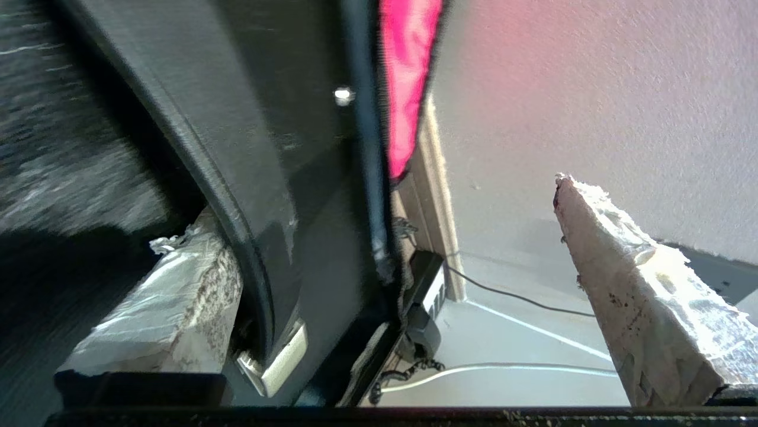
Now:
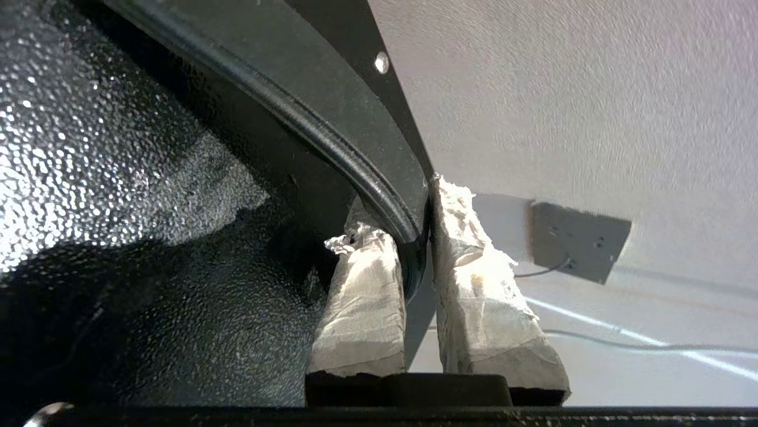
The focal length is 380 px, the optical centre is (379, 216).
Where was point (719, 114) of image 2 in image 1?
out of view
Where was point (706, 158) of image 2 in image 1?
out of view
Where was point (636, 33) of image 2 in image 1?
out of view
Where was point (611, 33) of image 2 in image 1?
out of view
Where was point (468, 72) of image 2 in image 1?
[751, 68]
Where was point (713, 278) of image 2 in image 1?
out of view
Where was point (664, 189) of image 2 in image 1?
out of view
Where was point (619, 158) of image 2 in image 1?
out of view
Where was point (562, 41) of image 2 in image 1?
out of view
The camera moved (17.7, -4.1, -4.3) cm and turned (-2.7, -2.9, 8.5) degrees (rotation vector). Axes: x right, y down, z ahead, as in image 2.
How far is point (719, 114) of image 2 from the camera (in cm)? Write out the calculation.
Match in image 1: out of view, so can't triangulate
Estimated depth ≈ 22.6 cm
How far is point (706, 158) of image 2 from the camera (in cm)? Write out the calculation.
Match in image 1: out of view, so can't triangulate
Estimated depth ≈ 25.9 cm
